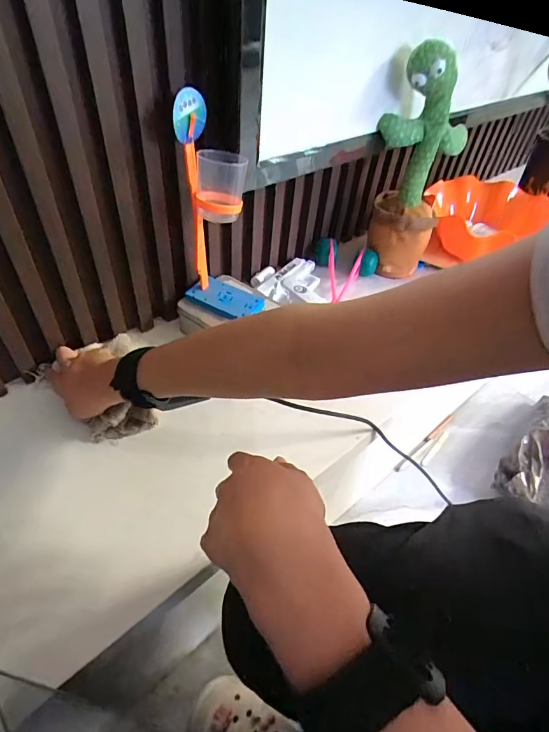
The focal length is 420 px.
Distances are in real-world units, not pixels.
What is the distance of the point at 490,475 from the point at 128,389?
729mm

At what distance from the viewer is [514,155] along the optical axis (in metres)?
1.050

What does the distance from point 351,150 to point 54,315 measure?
44.4 cm

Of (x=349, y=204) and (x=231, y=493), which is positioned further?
(x=349, y=204)

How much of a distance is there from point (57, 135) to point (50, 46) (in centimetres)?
7.0

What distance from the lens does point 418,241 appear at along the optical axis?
681mm

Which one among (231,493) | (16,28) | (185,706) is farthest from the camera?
(185,706)

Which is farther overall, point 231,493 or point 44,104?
point 44,104

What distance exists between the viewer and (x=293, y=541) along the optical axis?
0.188 meters

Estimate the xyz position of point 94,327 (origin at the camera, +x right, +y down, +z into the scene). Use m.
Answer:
(-0.235, -0.050, 0.541)

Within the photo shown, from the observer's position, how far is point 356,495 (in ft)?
2.494

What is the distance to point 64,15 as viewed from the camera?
1.112ft

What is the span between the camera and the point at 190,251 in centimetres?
58.5

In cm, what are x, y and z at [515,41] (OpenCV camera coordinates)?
(37.4, -50.4, 64.5)

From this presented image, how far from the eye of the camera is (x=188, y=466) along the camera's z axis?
0.458m

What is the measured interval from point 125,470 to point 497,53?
2.657 feet

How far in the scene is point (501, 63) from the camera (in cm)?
67.2

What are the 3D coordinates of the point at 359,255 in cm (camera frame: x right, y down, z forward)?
(14.0, -18.1, 68.2)

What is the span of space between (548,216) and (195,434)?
2.493ft

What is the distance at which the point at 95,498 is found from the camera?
41.5cm

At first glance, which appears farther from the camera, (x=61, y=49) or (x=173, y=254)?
(x=173, y=254)

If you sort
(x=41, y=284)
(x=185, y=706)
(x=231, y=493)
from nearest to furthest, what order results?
(x=231, y=493)
(x=41, y=284)
(x=185, y=706)

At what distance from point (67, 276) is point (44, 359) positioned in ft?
0.362
